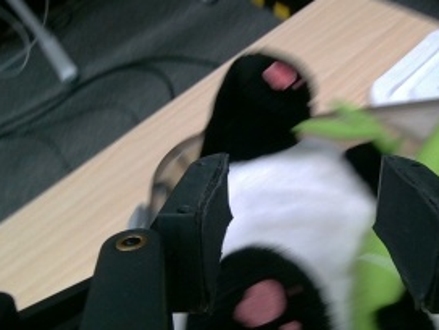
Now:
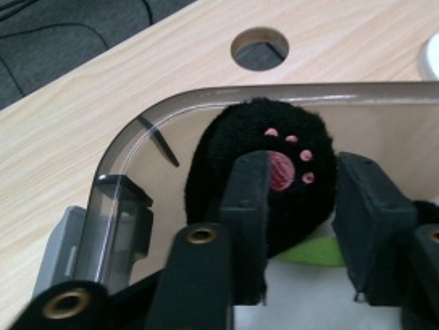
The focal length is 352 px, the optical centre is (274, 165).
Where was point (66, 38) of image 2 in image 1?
[102, 118]
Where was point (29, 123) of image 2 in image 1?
[95, 177]
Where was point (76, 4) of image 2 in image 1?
[109, 89]
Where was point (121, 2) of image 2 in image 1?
[146, 83]
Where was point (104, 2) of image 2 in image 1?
[131, 85]
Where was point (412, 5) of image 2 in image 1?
[360, 60]
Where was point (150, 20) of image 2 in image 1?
[172, 94]
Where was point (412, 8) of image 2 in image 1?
[360, 63]
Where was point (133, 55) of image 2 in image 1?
[162, 122]
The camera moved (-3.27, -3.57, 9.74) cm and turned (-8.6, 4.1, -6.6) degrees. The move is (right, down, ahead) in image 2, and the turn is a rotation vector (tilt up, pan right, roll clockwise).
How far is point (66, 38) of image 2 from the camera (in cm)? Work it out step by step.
Same point in image 1: (102, 118)
Lens distortion: small
Without the rotation = (102, 118) rotated by (8.6, -4.1, 6.6) degrees = (73, 37)
Shift in x = 73 - 66 = 7 px, too small to triangulate
Estimated depth ≈ 114.3 cm
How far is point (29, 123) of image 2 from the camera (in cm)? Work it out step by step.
Same point in image 1: (95, 177)
Lens distortion: small
Without the rotation = (95, 177) rotated by (8.6, -4.1, 6.6) degrees = (63, 100)
Shift in x = 63 - 29 = 34 px
Pixels from centre = 63 - 274 = -211 px
Depth = (focal length · move right - pixels from centre · move ahead) / shift = (352 · (-3.27) - (-211) · 9.74) / 34 = (-1151.04 - (-2055.14)) / 34 = 904.1 / 34 = 26.6 cm
